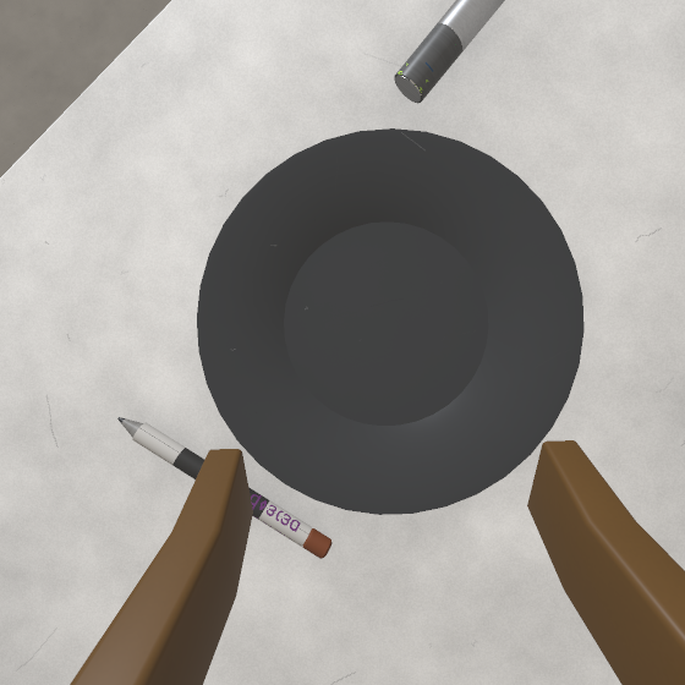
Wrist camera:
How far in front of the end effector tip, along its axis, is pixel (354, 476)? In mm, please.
47mm
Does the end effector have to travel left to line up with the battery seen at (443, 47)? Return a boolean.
false
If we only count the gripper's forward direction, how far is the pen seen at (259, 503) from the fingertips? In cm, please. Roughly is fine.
5cm
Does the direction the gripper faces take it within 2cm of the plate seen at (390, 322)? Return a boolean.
true
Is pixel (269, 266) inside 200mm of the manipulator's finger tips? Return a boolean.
true
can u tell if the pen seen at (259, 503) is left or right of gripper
left
